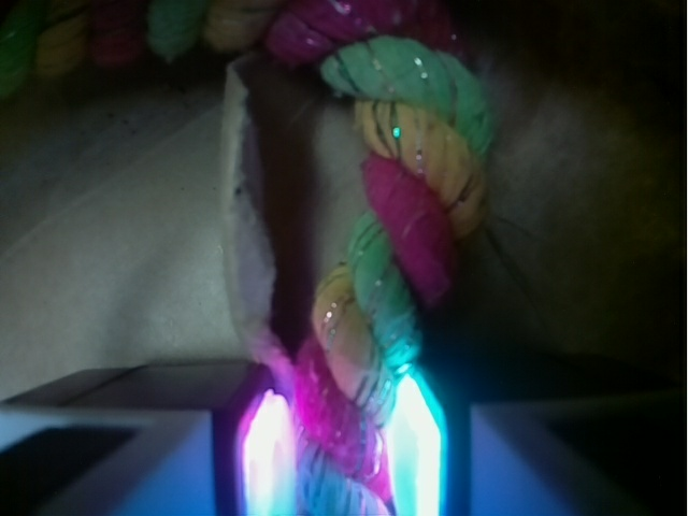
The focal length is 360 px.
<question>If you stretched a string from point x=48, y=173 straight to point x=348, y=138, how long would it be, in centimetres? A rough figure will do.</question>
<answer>6</answer>
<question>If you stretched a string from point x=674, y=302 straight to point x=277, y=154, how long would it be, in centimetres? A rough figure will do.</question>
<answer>8</answer>
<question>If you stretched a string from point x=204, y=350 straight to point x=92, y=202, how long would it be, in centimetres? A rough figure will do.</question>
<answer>3</answer>
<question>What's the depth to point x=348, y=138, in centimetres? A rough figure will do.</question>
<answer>6</answer>
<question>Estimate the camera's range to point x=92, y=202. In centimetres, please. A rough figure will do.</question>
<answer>6</answer>
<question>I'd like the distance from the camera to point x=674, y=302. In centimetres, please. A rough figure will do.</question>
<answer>6</answer>
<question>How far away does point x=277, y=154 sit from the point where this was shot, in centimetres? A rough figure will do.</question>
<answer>6</answer>
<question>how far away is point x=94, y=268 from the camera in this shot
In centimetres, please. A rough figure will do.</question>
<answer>6</answer>
